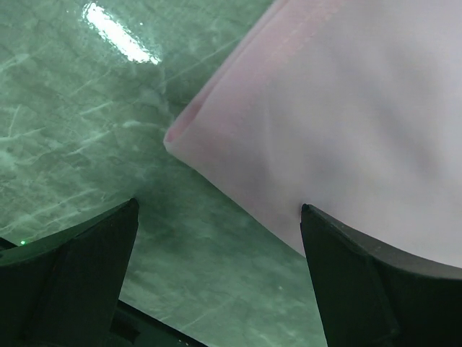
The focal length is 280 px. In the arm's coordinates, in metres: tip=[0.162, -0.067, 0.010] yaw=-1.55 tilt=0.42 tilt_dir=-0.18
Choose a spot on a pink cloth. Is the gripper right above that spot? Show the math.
Pink cloth: at (330, 111)
Spot straight below the gripper: (218, 204)
Gap right in the picture ≈ 0.053 m
Gap up in the picture ≈ 0.050 m
Picture right, in the arm's axes = (cos(yaw), sin(yaw)) = (cos(-1.55), sin(-1.55)) = (0.021, -1.000)
Picture up, in the arm's axes = (-sin(yaw), cos(yaw)) = (1.000, 0.021)
Move = gap right × picture right + gap up × picture up = 0.053 × (0.021, -1.000) + 0.050 × (1.000, 0.021) = (0.051, -0.052) m
Goal = tip + move = (0.162, -0.067) + (0.051, -0.052) = (0.213, -0.119) m
Distance to move = √(0.051² + (-0.052)²) = 0.073 m
Lined up (within 0.02 m)? 0.073 ≥ 0.02, so no
